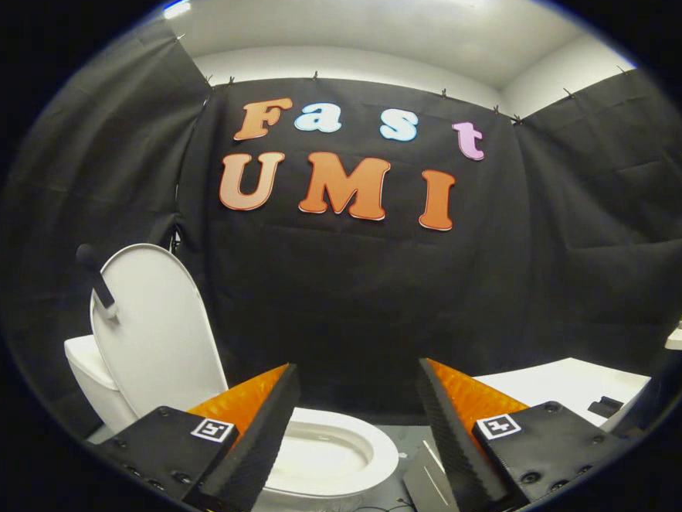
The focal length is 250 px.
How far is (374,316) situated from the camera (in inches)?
43.51

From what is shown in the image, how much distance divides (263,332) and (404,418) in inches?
38.73

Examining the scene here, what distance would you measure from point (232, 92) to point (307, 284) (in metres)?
1.423

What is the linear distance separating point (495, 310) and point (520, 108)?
1.586 meters

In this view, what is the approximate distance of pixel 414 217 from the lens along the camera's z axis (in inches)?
41.79

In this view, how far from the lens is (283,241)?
1.136 m

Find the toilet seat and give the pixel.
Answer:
(330, 455)

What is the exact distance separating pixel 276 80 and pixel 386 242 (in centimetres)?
131.0

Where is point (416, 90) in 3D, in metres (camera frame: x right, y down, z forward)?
(0.401, -1.082, 1.048)

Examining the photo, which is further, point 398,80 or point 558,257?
point 398,80

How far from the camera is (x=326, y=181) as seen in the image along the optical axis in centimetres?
109.9

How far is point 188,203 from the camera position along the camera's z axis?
3.648 ft

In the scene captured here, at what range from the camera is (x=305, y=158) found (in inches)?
43.58

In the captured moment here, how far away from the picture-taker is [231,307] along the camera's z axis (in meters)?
1.209

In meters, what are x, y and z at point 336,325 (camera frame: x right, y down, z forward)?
(-0.025, 0.372, 1.132)

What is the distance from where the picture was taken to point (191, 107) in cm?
93.9
